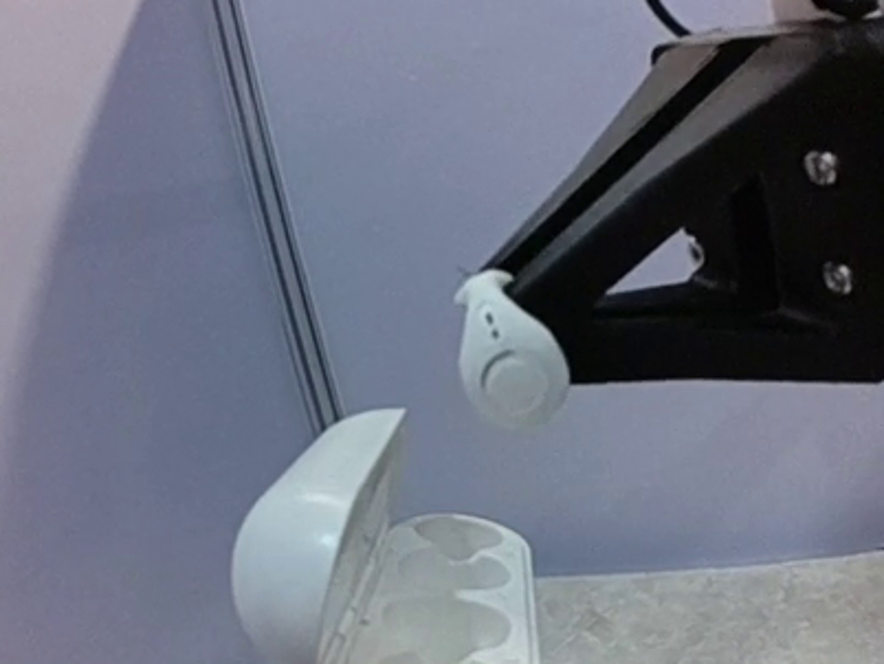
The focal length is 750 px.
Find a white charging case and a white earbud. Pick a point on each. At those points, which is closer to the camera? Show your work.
White charging case: at (394, 621), depth ≈ 8.7 cm
White earbud: at (511, 357), depth ≈ 11.7 cm
Comparison: 8.7 < 11.7
Closer: white charging case
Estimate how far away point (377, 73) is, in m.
0.798
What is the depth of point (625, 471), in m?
0.819
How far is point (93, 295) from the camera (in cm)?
63.6
